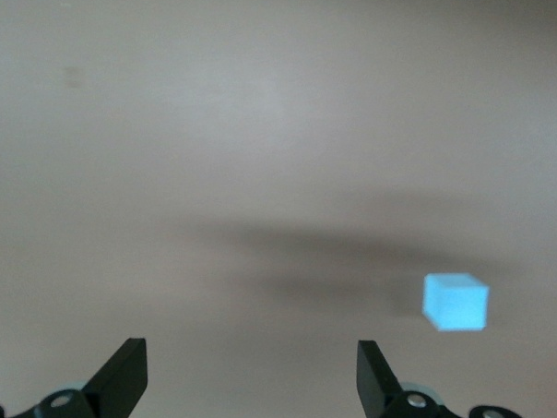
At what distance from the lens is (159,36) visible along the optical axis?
48.3 cm

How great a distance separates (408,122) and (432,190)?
0.105 m

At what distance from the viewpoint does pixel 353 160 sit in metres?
0.513

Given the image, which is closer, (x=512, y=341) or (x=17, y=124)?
(x=17, y=124)

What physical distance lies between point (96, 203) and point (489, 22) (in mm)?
605

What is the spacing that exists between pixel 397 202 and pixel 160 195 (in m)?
0.348

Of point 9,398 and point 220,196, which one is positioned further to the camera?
point 9,398

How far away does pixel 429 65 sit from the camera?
0.488 meters

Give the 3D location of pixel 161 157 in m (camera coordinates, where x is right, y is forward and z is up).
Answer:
(-0.168, 0.514, 0.075)

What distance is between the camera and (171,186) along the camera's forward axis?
0.522 metres

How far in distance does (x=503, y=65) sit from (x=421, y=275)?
0.315 m

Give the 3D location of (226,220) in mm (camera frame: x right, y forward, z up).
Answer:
(-77, 531, -18)

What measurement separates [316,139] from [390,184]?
0.410 ft

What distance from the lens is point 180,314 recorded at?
56.0 centimetres

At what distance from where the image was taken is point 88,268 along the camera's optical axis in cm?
54.7

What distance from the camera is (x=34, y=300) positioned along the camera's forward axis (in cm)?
55.8

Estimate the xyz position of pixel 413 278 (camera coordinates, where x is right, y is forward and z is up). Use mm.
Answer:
(207, 546, -106)

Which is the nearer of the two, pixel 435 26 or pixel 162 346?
pixel 435 26

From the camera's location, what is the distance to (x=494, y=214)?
1.726 feet

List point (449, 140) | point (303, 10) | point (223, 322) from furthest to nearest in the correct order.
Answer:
1. point (223, 322)
2. point (449, 140)
3. point (303, 10)

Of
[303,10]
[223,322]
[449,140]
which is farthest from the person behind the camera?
[223,322]

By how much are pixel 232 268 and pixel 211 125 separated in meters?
0.213

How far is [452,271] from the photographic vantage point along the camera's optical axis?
54.3 cm
